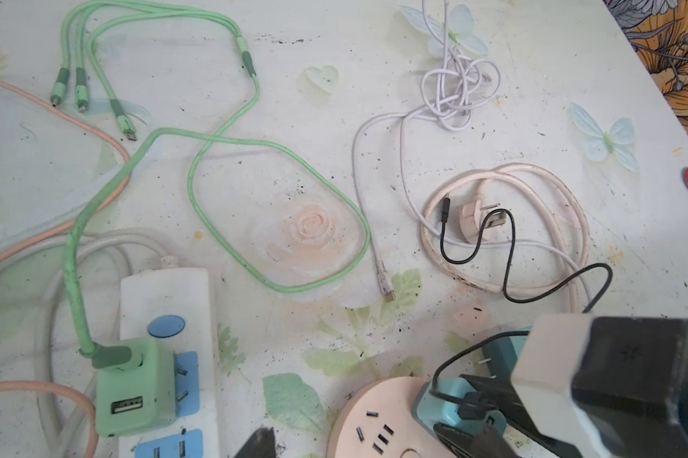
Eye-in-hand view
With the green adapter as the reference, is the plug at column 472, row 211 down or up on screen?
up
With the plug as the reference, is the green adapter to its left or right in the image?
left
Measured from the camera, is the green adapter closer or farther than the plug?
closer
